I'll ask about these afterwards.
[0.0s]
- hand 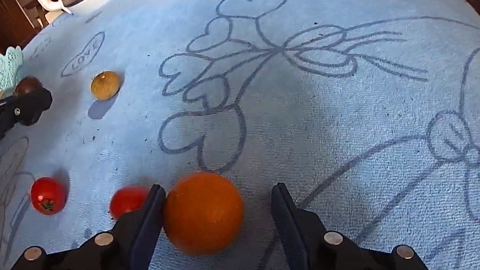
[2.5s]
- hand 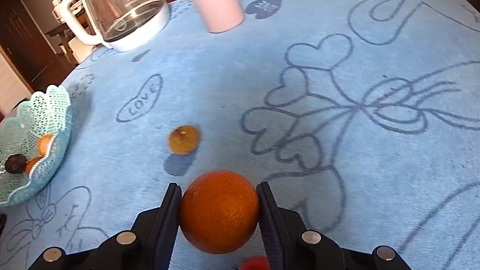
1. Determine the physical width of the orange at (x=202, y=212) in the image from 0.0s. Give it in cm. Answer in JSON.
{"value_cm": 3.5}
